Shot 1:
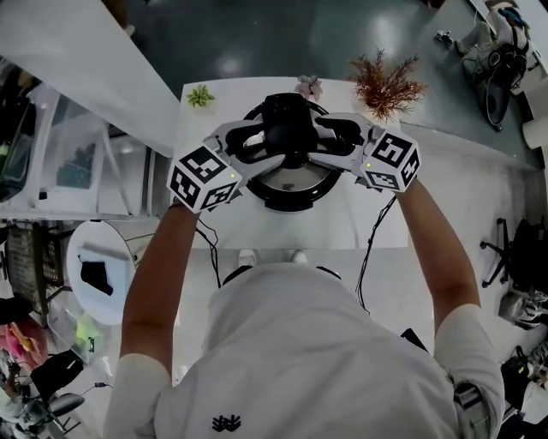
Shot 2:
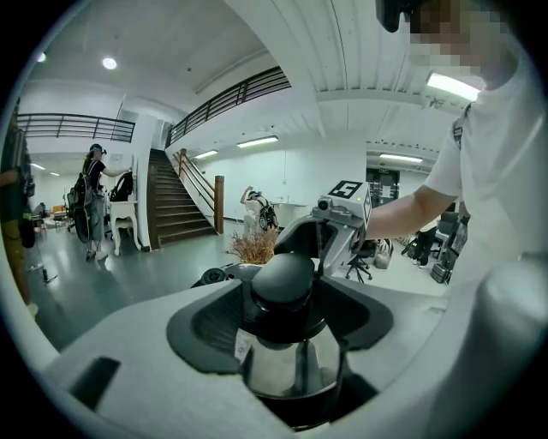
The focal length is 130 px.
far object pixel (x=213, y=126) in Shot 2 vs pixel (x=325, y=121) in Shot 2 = pixel (x=213, y=126) in Shot 2
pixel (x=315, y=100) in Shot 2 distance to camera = 4.9 feet
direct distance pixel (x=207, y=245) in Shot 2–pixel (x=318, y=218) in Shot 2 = 7.8 feet
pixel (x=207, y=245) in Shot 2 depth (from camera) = 7.0 feet
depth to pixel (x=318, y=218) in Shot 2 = 0.8 feet
